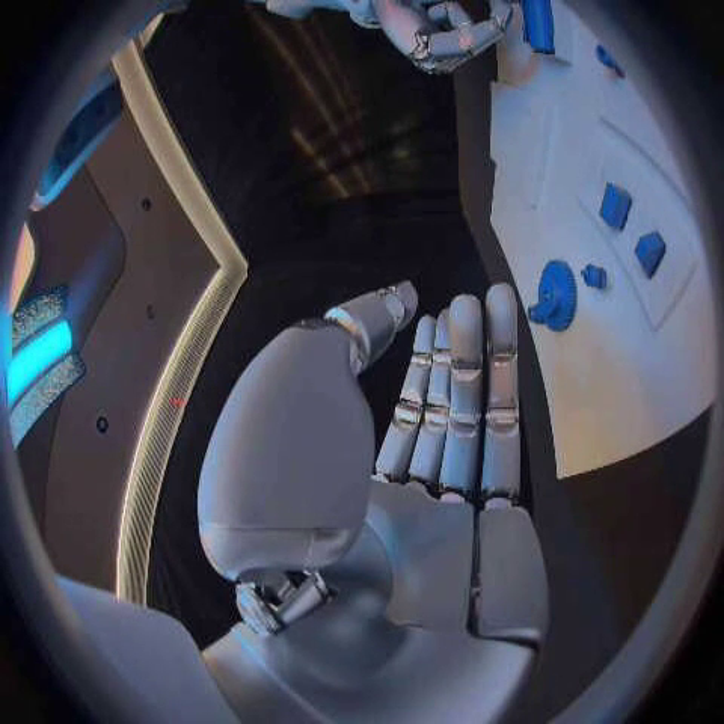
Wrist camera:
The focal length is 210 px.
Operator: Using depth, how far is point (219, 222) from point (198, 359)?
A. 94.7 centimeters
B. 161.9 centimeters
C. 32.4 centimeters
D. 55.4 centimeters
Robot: A
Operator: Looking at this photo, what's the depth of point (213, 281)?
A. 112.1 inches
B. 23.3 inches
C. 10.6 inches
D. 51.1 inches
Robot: D
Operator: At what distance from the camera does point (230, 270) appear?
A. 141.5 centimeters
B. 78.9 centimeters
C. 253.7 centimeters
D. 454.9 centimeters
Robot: A
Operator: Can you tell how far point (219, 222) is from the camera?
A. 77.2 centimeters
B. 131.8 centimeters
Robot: B
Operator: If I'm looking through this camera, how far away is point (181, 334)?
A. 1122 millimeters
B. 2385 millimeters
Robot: A
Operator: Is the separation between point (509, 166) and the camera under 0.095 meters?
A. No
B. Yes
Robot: A
